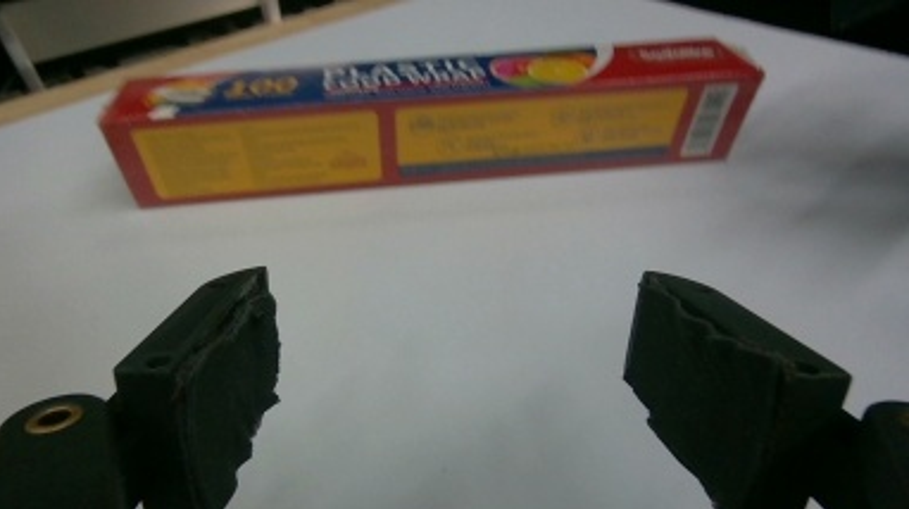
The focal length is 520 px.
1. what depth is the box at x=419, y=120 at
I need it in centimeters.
26.7
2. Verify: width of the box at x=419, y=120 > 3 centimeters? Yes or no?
Yes
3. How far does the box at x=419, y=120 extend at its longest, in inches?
13.2
